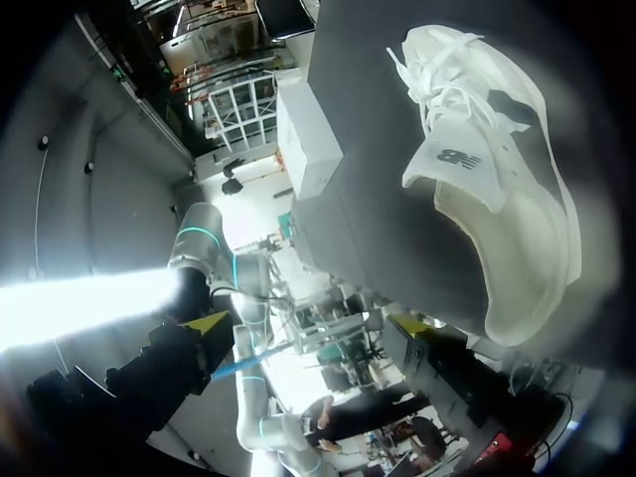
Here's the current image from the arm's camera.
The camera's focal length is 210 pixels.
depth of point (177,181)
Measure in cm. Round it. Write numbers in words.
Four hundred forty-two centimetres

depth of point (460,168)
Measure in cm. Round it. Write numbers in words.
Eight centimetres

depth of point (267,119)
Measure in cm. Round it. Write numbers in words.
Four hundred thirteen centimetres

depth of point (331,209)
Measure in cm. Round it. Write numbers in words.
Eighty-one centimetres

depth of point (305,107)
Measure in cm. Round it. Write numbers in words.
Fifty-one centimetres

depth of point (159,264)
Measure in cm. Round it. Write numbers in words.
Three hundred one centimetres

